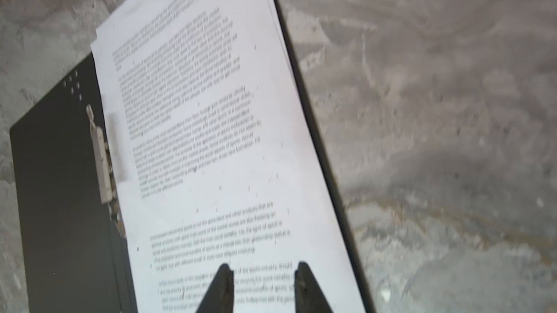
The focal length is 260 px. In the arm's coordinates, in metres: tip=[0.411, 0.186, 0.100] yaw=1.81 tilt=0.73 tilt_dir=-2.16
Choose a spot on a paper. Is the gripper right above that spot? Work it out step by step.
Paper: pixel (222, 188)
Going straight down, the gripper lands at: (327, 220)
Error right in the picture ≈ -0.084 m
Error up in the picture ≈ 0.012 m
Picture right, in the arm's axes = (cos(yaw), sin(yaw)) = (cos(1.81), sin(1.81)) = (-0.237, 0.972)
Picture up, in the arm's axes = (-sin(yaw), cos(yaw)) = (-0.972, -0.237)
Move = error right × picture right + error up × picture up = -0.084 × (-0.237, 0.972) + 0.012 × (-0.972, -0.237) = (0.008, -0.084) m
Goal = tip + move = (0.411, 0.186) + (0.008, -0.084) = (0.419, 0.102) m
Length of the move = √(0.008² + (-0.084)²) = 0.084 m
Lined up (within 0.02 m)? 0.084 ≥ 0.02, so no
